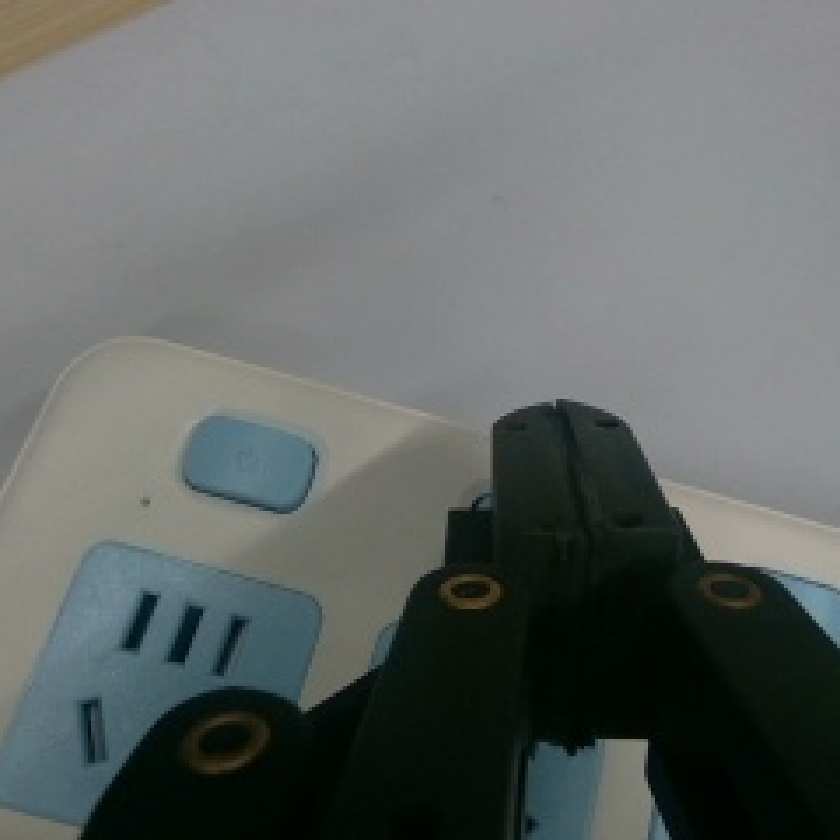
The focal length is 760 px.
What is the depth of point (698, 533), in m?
0.119
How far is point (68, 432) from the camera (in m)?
0.110
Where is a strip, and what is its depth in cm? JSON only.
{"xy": [71, 509], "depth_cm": 10.7}
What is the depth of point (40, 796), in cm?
9.5
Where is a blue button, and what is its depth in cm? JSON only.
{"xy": [250, 467], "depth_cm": 11.1}
